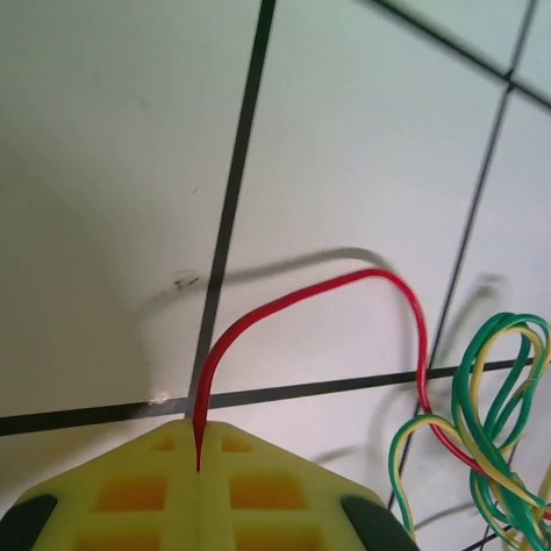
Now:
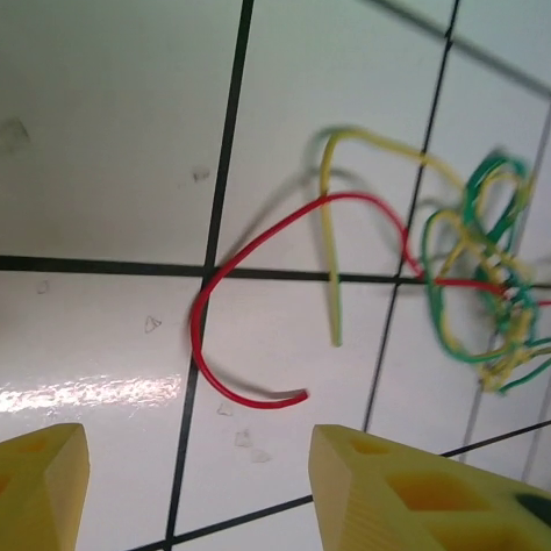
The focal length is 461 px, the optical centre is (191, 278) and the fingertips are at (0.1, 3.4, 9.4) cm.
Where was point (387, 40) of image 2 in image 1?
[437, 85]
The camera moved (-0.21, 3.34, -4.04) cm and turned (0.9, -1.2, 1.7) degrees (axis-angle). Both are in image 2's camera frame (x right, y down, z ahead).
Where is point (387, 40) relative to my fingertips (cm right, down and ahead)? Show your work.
Match in image 1: (437, 85)
Lens distortion: small
Corrected for the turn = (437, 85) rotated by (-0.9, 1.2, -1.7) degrees = (442, 84)
Disparity in x = 442 - 387 = 55 px
Pixels from centre = 442 - 191 = 251 px
Depth = (focal length * move right - pixels from centre * move ahead) / disparity = (461 * (-0.21) - 251 * (-4.04)) / 55 = (-96.81 - (-1014.04)) / 55 = 917.23 / 55 = 16.7 cm
Right of the camera = (x - centre x) * depth / focal length = (387 - 191) * 16.7 / 461 = 7.1 cm
Down from the camera = (y - centre y) * depth / focal length = (40 - 278) * 16.7 / 461 = -8.6 cm
From the fingertips = (right, down, depth) - fingertips = (7.1, -8.6, 16.7) - (0.1, 3.4, 9.4) = (7.0, -12.0, 7.3) cm
Between the fingers? no
